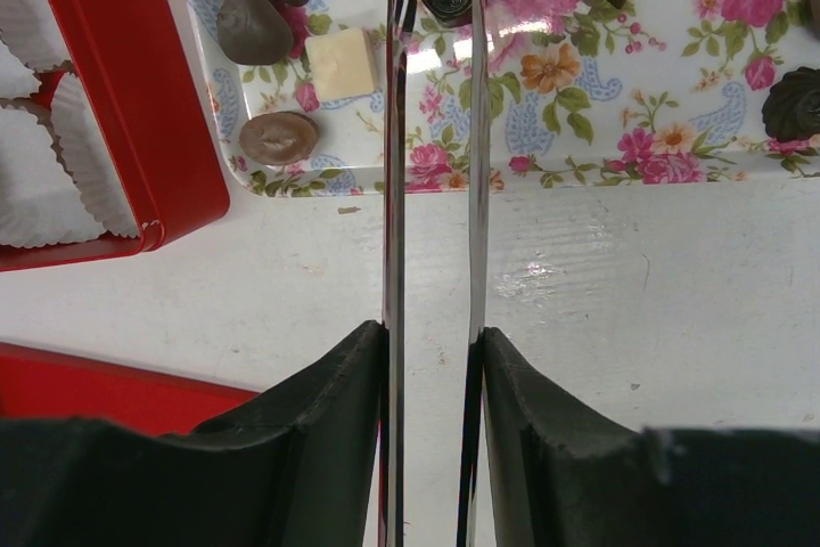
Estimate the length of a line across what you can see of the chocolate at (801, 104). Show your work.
Physical size ≈ 2.8 cm
Edge pixels: (788, 73), (814, 135)
Apparent size = √((814 - 788)² + (135 - 73)²) = 67 px
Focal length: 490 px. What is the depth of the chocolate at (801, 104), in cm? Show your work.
Distance = focal length × physical size / apparent size = 490 × 2.8 / 67 = 20.5 cm
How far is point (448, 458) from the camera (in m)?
0.317
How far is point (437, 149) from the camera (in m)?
0.240
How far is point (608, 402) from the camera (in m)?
0.283
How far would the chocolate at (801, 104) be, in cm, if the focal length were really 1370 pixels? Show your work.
Distance = focal length × physical size / apparent size = 1370 × 2.8 / 67 = 57.3 cm
